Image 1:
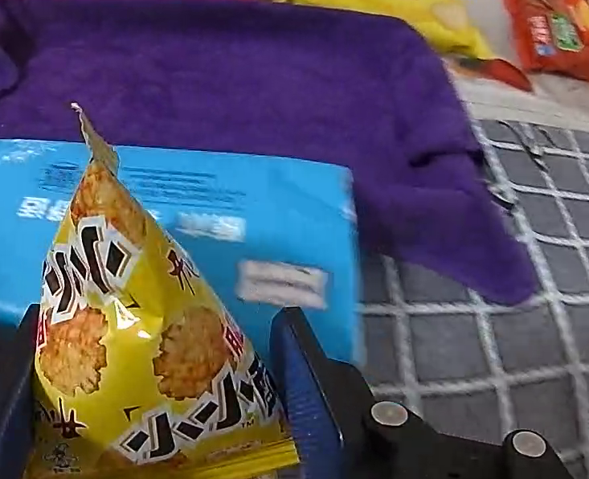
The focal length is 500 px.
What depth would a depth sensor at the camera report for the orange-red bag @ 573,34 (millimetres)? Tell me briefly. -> Close to 403 mm.
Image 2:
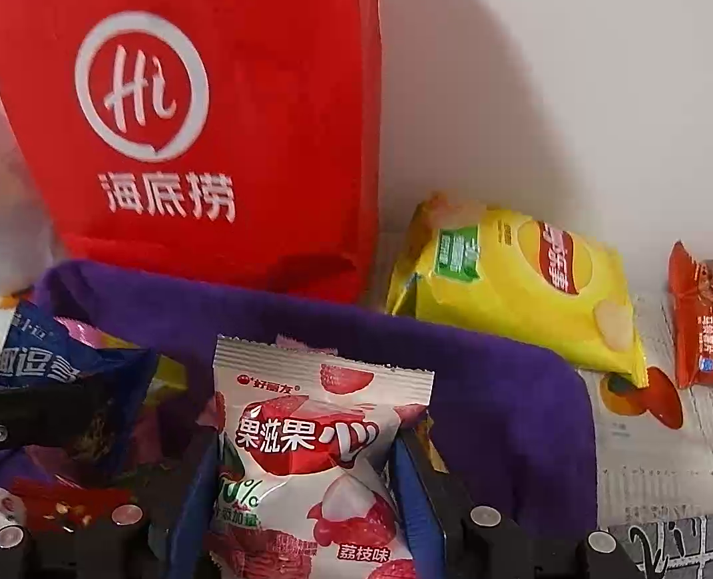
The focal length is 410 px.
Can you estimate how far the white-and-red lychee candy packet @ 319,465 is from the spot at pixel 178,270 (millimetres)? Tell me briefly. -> 196 mm or so.
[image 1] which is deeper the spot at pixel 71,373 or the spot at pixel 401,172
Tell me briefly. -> The spot at pixel 401,172, it's more distant.
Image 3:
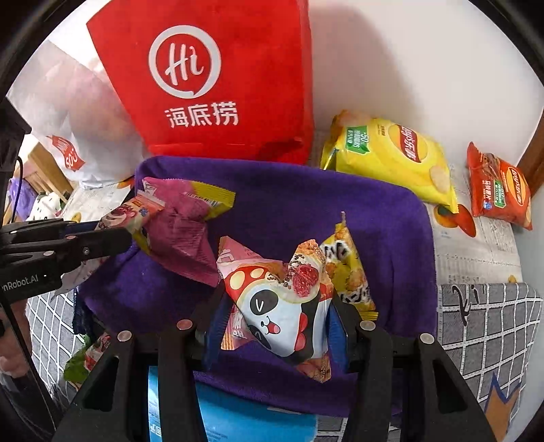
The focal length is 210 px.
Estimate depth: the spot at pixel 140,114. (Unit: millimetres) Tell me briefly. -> Approximately 191 mm.
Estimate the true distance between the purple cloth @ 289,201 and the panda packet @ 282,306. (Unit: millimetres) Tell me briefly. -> Roughly 150 mm in a straight line.
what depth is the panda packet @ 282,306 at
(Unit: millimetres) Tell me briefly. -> I'd estimate 83 mm.
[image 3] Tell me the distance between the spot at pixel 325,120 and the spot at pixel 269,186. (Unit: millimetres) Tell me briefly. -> Somewhere around 162 mm.
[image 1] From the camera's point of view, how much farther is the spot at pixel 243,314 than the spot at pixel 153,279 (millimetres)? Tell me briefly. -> 64 mm more distance.
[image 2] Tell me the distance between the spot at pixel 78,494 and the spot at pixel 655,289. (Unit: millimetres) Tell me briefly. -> The distance is about 450 mm.
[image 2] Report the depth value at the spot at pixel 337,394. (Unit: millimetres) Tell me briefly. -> Roughly 112 mm.
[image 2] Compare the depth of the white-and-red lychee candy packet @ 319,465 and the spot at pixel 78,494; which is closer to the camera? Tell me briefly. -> the white-and-red lychee candy packet @ 319,465
